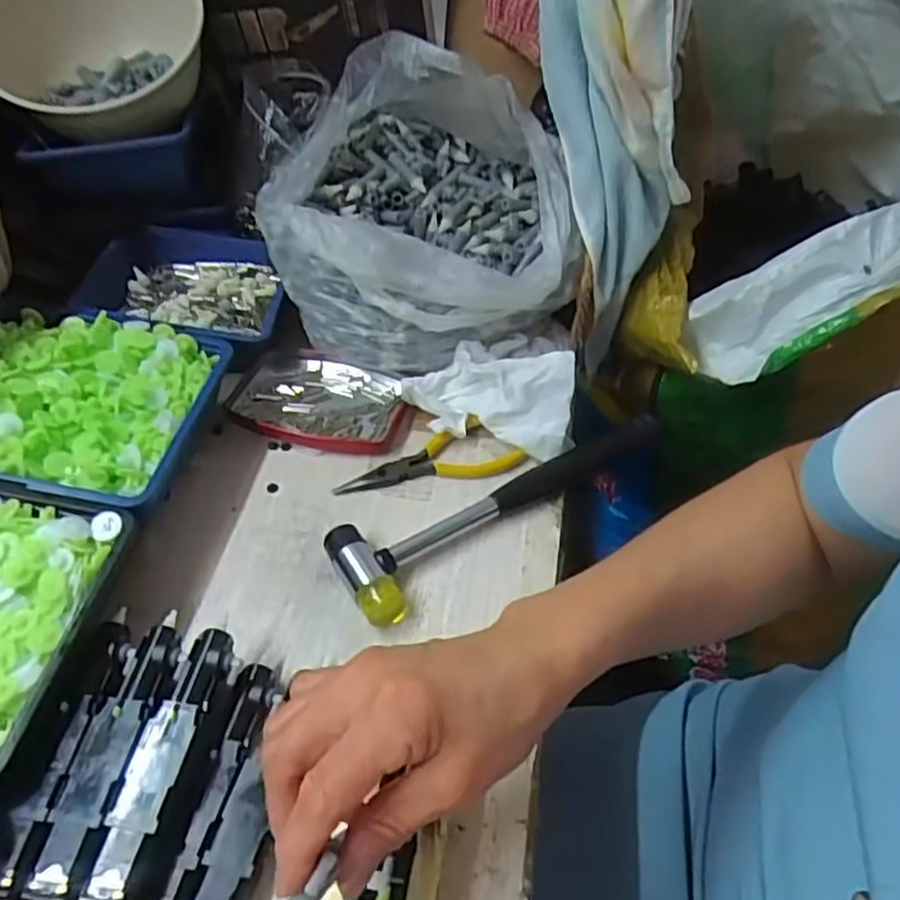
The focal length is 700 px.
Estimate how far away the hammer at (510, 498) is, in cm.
43.5
